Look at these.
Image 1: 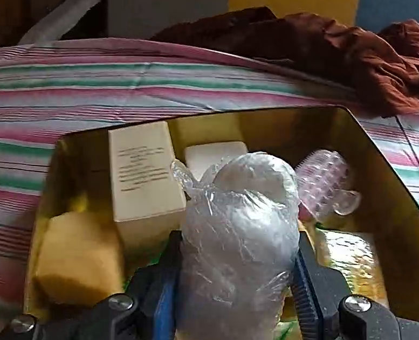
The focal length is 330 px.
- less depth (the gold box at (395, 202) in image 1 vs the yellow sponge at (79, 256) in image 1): yellow sponge
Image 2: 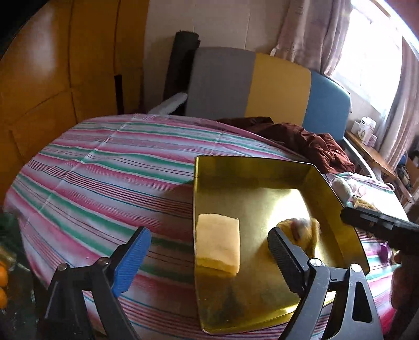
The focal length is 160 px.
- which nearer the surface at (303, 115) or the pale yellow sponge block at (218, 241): pale yellow sponge block at (218, 241)
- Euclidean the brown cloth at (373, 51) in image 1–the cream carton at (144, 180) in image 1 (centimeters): 34.6
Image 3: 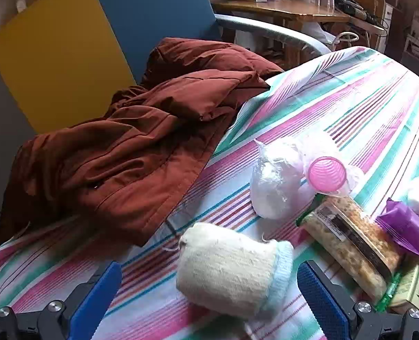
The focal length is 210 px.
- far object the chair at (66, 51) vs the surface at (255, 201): chair at (66, 51)
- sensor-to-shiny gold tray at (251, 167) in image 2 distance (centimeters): 32.2
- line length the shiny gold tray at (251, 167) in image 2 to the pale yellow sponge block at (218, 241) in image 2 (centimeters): 18.7
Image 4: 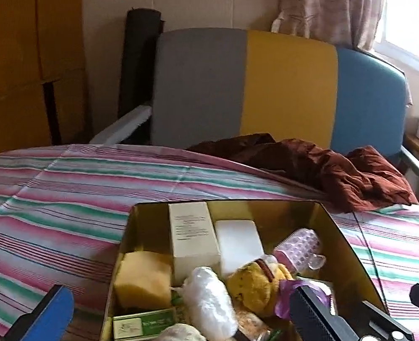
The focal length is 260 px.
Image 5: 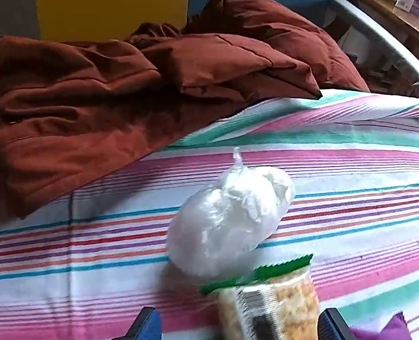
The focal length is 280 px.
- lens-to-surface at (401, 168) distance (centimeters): 21.1
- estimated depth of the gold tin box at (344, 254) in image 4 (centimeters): 28.7
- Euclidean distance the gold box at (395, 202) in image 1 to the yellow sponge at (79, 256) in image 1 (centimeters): 24.4
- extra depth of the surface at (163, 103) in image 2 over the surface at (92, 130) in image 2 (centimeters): 26.9
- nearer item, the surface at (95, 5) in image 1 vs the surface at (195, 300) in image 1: surface at (195, 300) in image 1
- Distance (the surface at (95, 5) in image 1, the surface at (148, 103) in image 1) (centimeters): 72.5
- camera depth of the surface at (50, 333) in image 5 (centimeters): 11.3
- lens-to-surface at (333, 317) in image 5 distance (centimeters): 8.8
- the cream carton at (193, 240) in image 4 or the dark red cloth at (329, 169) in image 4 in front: cream carton
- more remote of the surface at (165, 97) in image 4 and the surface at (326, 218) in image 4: surface at (165, 97) in image 4
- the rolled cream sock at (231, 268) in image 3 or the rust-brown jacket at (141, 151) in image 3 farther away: rust-brown jacket
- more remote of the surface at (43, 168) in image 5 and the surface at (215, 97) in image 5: surface at (215, 97) in image 5
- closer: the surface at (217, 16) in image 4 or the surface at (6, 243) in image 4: surface at (6, 243) in image 4
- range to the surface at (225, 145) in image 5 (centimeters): 20.0
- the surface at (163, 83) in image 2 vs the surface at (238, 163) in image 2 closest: surface at (238, 163) in image 2
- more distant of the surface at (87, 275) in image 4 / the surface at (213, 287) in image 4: surface at (87, 275) in image 4
